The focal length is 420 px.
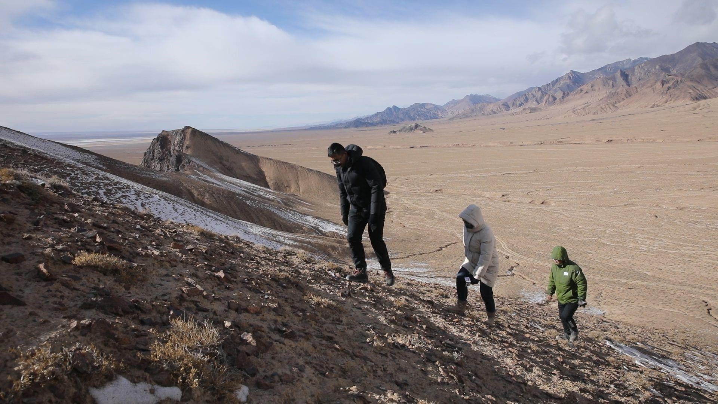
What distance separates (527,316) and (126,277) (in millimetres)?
6277

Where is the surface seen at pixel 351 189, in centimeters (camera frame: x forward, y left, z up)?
(524, 9, 15)

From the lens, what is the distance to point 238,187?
22047 millimetres

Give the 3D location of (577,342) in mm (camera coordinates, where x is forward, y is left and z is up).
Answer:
(6039, -3122, -2007)

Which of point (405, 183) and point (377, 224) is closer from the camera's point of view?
point (377, 224)

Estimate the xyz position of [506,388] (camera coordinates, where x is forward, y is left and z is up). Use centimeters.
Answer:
(395, -137, -174)

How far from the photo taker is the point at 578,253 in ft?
51.1

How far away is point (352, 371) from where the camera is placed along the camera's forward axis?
342cm

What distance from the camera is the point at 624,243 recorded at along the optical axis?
54.9 ft

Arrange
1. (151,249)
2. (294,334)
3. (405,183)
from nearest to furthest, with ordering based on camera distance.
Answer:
(294,334), (151,249), (405,183)

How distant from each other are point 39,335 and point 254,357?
134 cm

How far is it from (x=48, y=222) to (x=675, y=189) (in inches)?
1243

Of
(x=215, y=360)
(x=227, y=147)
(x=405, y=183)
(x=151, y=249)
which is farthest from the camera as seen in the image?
(x=405, y=183)

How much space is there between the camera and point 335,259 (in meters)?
10.9

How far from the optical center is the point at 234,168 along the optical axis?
28.6 meters

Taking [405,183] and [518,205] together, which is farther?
[405,183]

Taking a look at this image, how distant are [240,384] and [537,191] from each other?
28778 mm

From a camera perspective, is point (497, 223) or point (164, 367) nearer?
point (164, 367)

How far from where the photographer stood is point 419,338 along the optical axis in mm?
4441

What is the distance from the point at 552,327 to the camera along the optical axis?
682 centimetres

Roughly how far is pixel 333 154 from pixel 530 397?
10.6 feet

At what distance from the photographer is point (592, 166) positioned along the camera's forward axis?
38.1 metres

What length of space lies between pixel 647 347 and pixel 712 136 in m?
60.0
